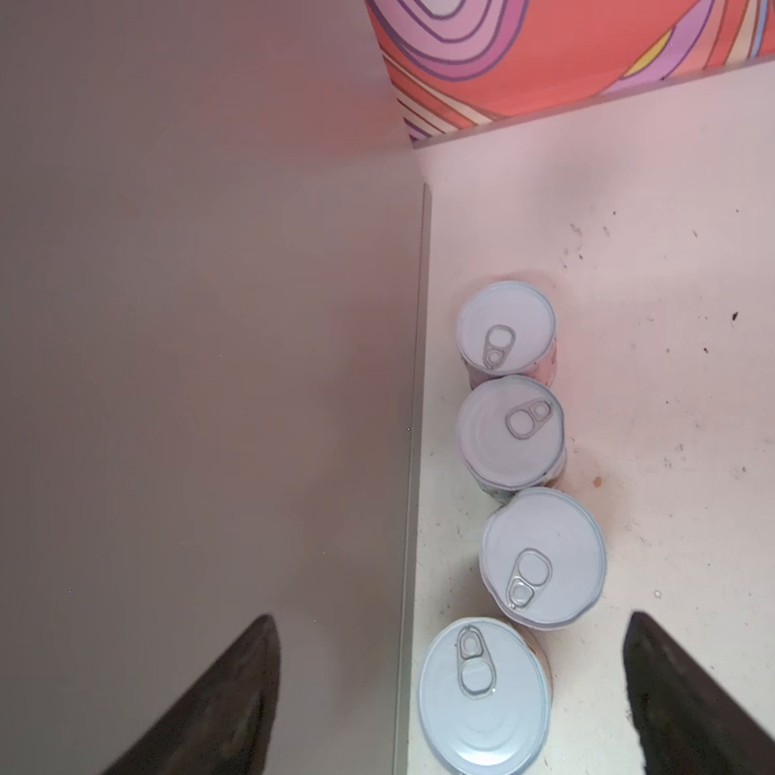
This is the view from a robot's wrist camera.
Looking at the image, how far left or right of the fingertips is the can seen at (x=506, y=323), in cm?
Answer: right 5.0 centimetres
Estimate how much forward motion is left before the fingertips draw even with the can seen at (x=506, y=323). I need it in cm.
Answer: about 25.1 centimetres
